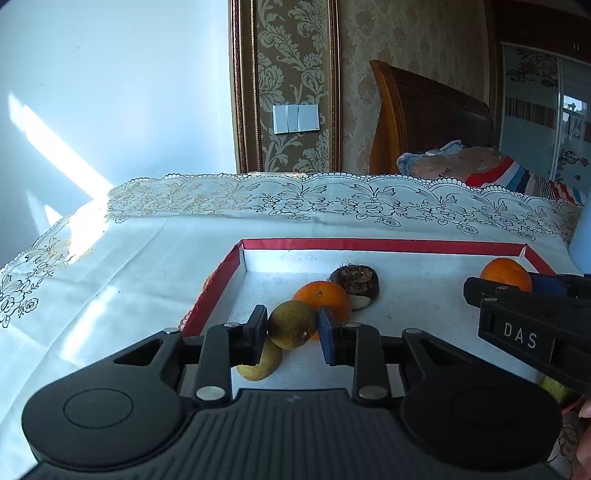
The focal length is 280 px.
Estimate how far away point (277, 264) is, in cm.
25.6
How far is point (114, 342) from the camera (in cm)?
17.9
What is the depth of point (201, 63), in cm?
60.2
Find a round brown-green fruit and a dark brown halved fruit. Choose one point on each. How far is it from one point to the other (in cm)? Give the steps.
Round brown-green fruit: at (290, 326), depth ≈ 13.6 cm
Dark brown halved fruit: at (354, 282), depth ≈ 20.9 cm
Gap in the image plane ≈ 5.0 cm
Depth gap = 20.9 - 13.6 = 7.3 cm
Total distance = √(gap in the image plane² + depth gap²) = √(5.0² + 7.3²) = 8.8 cm
